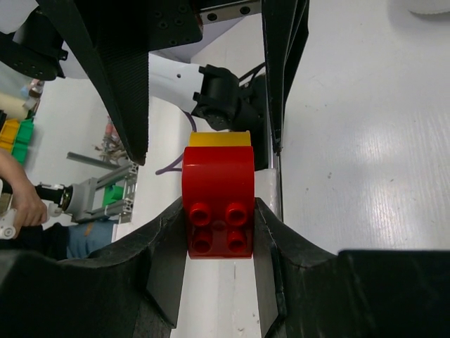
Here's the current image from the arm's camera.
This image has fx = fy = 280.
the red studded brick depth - 4.8 inches
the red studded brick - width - 1.2 inches
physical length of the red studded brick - 2.1 inches
